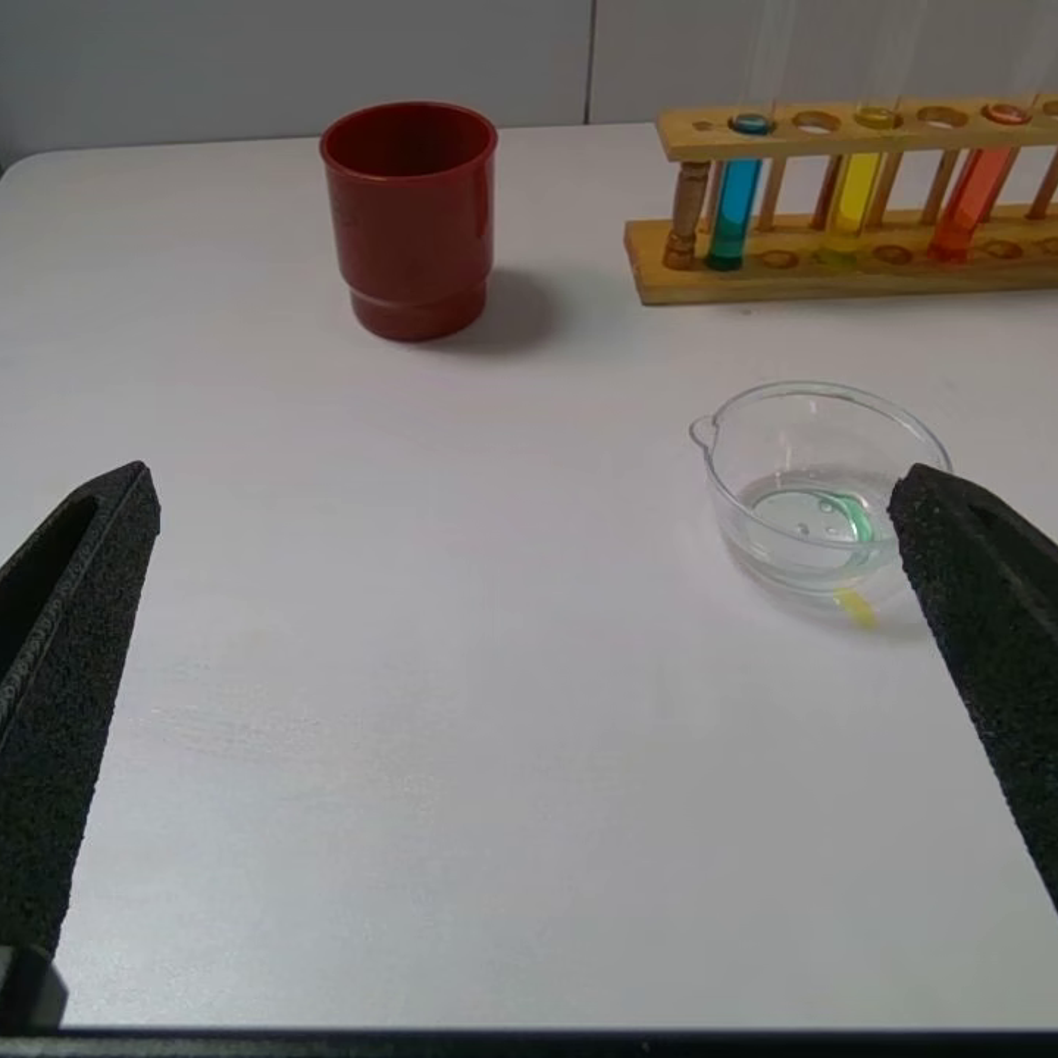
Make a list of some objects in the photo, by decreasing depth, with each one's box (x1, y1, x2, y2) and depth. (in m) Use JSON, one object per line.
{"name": "test tube", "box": [705, 0, 795, 270], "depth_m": 0.455}
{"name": "test tube", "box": [821, 0, 926, 263], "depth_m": 0.439}
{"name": "red plastic cup", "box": [320, 101, 497, 341], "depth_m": 0.408}
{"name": "clear glass bowl", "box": [689, 381, 951, 625], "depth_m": 0.395}

